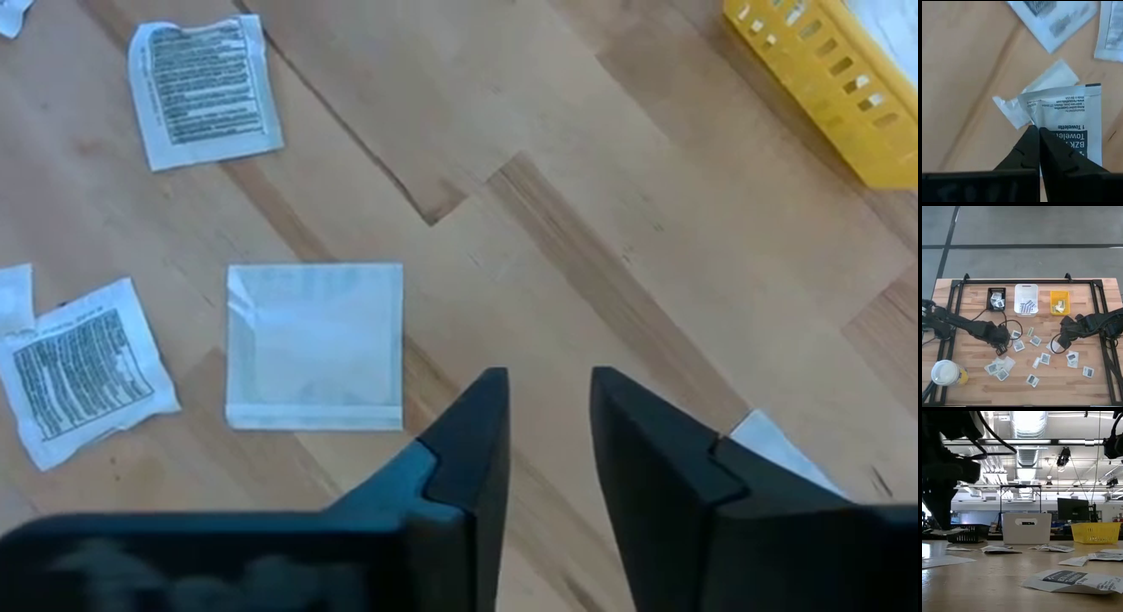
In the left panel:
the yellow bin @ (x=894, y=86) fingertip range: 12.9 cm
